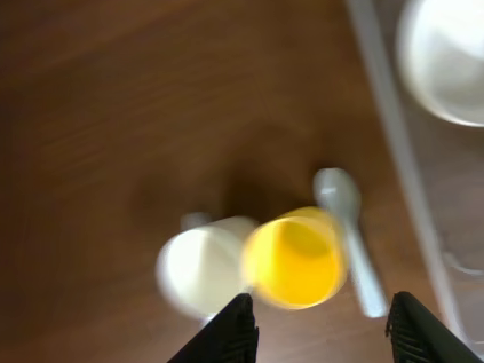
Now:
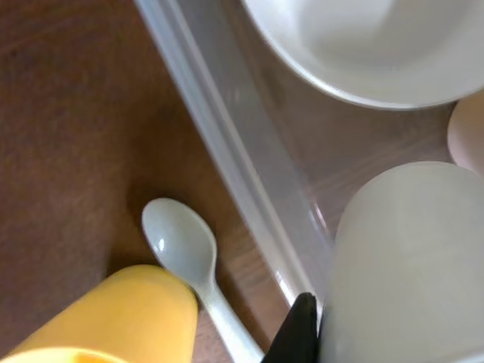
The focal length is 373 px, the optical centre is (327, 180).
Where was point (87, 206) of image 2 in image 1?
[296, 166]
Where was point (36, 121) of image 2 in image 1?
[282, 117]
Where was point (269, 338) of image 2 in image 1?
[381, 267]
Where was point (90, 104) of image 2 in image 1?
[312, 112]
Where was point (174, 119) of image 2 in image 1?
[353, 125]
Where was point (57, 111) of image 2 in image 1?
[294, 113]
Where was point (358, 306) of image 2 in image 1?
moved
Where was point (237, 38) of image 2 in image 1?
[395, 86]
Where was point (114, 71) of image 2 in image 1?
[328, 96]
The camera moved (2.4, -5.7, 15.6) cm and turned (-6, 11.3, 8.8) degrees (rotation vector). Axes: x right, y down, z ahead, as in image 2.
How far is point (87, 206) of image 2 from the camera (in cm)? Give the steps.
In image 1: (296, 166)
Lens distortion: small
Without the rotation = (296, 166) rotated by (6, -11.3, -8.8) degrees = (214, 136)
Parallax in x = 214 - 87 = 127 px
Pixels from centre = 214 - 327 = -113 px
Depth = (focal length × move right - pixels from centre × move ahead) / parallax = (373 × 2.4 - (-113) × 15.6) / 127 = (895.2 - (-1762.8)) / 127 = 2658 / 127 = 20.9 cm
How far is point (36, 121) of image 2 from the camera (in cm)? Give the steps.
In image 1: (282, 117)
Lens distortion: too large to triangulate
Depth ≈ 19.2 cm
